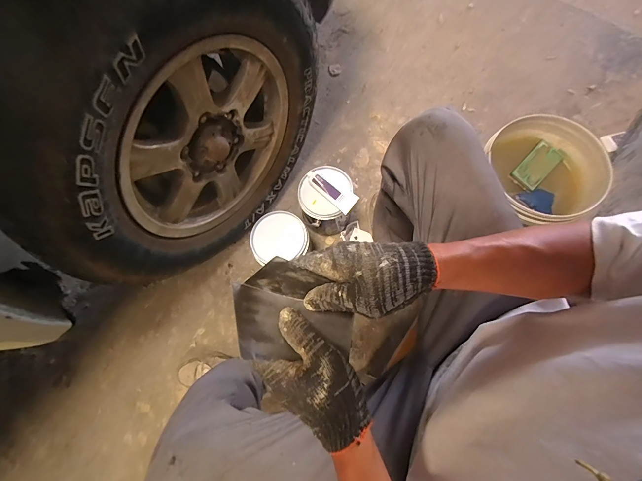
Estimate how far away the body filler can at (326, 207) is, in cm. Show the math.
Opposite edges: (326, 165), (327, 235)
Physical span ≈ 19.8 cm
Span in pixels = √((327 − 326)² + (235 − 165)²) = 70 px
Focal length ≈ 310 px
Depth = focal length × physical span ÷ span in pixels = 310 × 19.8 ÷ 70 = 87.7 cm
